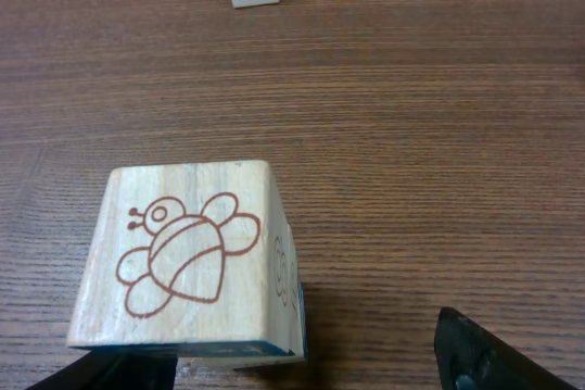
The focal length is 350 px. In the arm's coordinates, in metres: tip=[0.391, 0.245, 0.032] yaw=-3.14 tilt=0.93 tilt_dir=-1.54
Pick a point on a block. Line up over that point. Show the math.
Block: at (190, 291)
Going straight down, the gripper lands at: (308, 323)
Error right in the image ≈ -0.017 m
Error up in the image ≈ -0.001 m
Image right, in the arm's axes = (cos(yaw), sin(yaw)) = (cos(-3.14), sin(-3.14)) = (-1.000, -0.002)
Image up, in the arm's axes = (-sin(yaw), cos(yaw)) = (0.002, -1.000)
Move = error right · image right + error up · image up = -0.017 · (-1.000, -0.002) + (-0.001) · (0.002, -1.000) = (0.017, 0.001) m
New position = tip + move = (0.391, 0.245) + (0.017, 0.001) = (0.408, 0.246) m
Distance to move = √(0.017² + 0.001²) = 0.017 m
Lined up before moving (within 0.02 m)? 0.017 < 0.02, so yes
